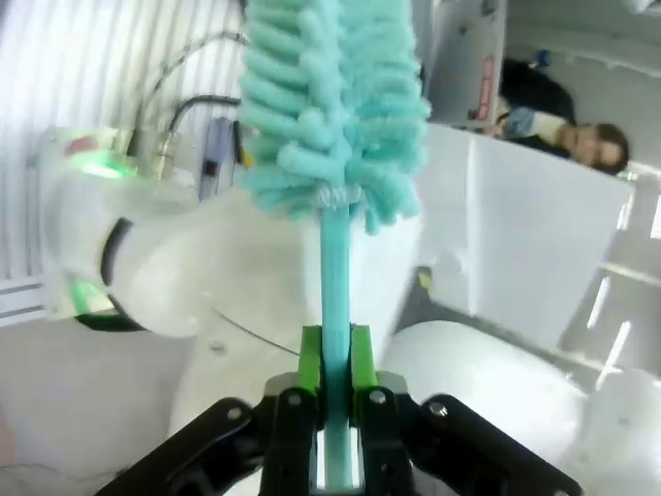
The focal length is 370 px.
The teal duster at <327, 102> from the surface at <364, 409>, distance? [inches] approx 4.0 inches
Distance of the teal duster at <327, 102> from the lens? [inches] The camera is 4.8 inches from the teal duster at <327, 102>.
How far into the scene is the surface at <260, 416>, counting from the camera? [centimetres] It's about 10.8 centimetres away.
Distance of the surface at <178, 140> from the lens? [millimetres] 435 millimetres from the camera.
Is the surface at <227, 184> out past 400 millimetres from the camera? Yes.
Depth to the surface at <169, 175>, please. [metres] About 0.425 metres from the camera.
